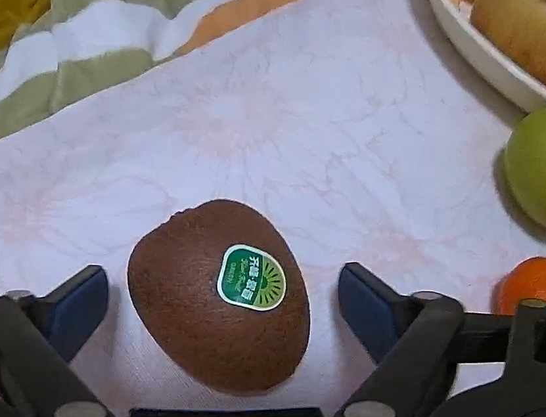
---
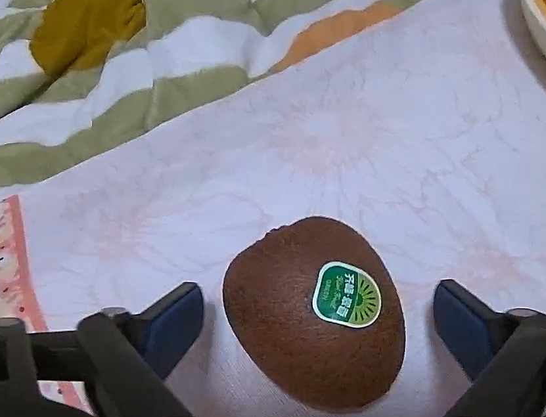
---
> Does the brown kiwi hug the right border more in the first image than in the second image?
No.
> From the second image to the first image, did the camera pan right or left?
Right.
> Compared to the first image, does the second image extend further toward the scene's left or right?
Left.
